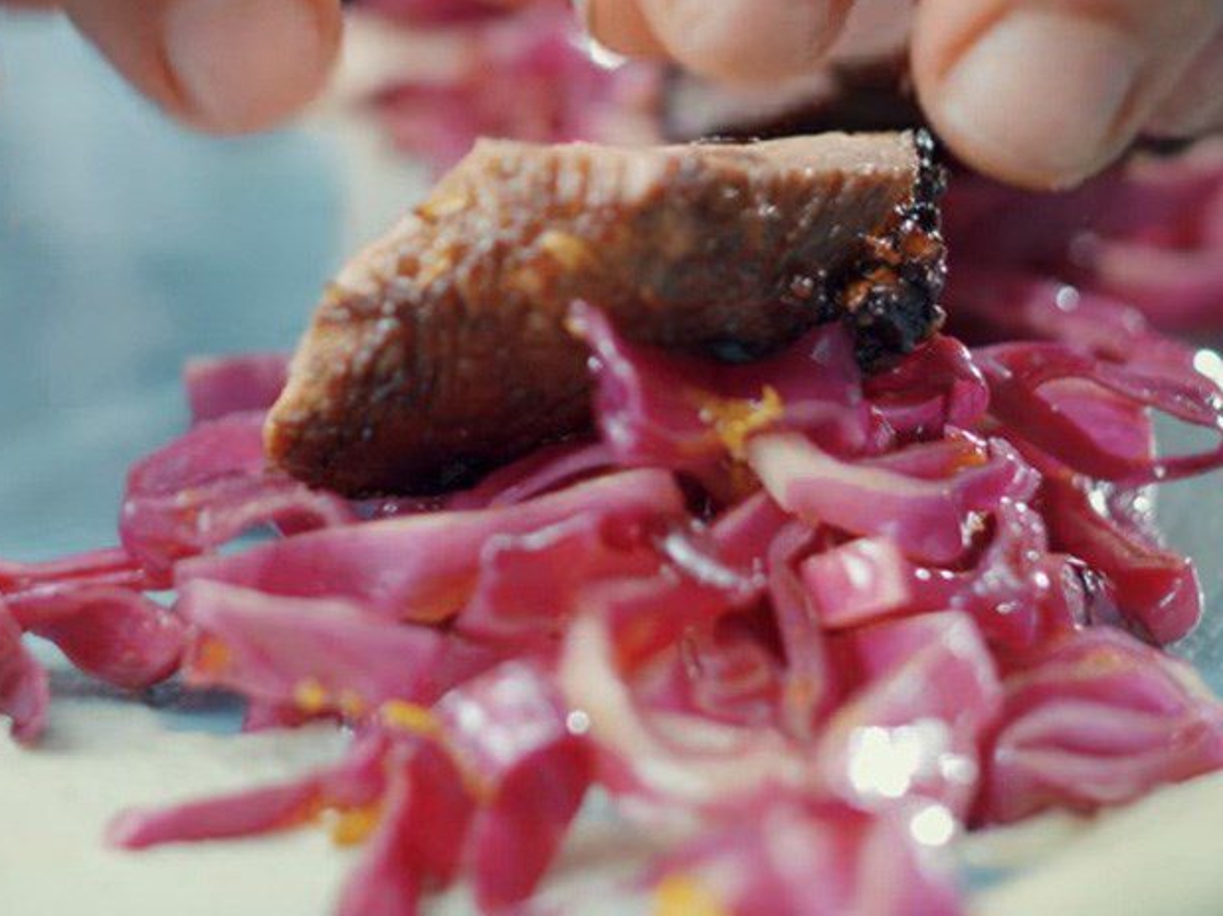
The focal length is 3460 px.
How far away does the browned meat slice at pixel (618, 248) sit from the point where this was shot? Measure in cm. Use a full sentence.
The camera is separated from the browned meat slice at pixel (618, 248) by 23.2 cm.
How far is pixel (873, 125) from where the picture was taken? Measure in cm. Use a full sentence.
The photo places pixel (873, 125) at a depth of 24.6 cm.
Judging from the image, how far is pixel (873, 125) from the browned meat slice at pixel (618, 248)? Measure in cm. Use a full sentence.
Between pixel (873, 125) and the browned meat slice at pixel (618, 248), the distance is 2.5 cm.
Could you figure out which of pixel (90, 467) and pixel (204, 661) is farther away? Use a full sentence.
Comparing pixel (204, 661) and pixel (90, 467), the more distant object is pixel (90, 467).
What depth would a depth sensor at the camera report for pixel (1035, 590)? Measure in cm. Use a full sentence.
The distance from the camera to pixel (1035, 590) is 23.0 cm.
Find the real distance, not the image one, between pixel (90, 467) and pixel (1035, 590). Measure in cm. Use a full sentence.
As the crow flies, pixel (90, 467) to pixel (1035, 590) is 8.1 cm.
